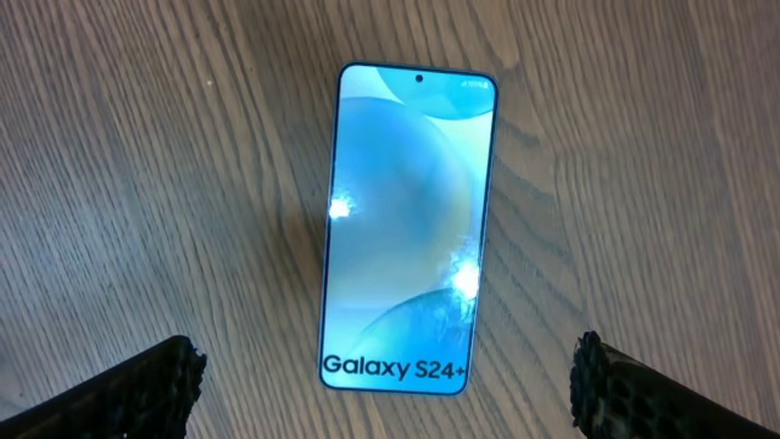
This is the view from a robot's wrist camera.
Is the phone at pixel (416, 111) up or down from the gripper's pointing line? Up.
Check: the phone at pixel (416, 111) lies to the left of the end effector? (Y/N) N.
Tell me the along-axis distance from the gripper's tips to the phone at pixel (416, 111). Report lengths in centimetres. 11.6 cm forward.
